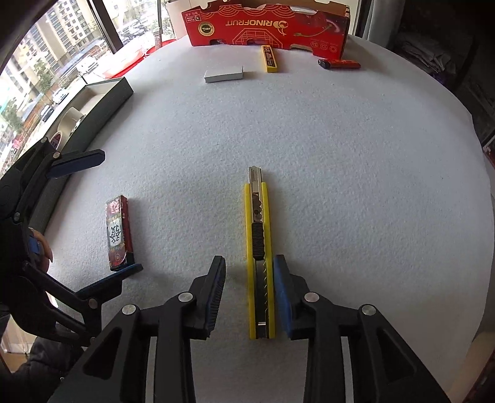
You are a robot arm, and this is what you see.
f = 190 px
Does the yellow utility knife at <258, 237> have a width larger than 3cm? no
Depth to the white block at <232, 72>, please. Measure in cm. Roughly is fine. Looks like 19cm.
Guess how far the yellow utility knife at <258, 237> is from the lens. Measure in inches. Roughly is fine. Its depth is about 5in.
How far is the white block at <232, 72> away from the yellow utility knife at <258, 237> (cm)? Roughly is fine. That's roughly 21cm.
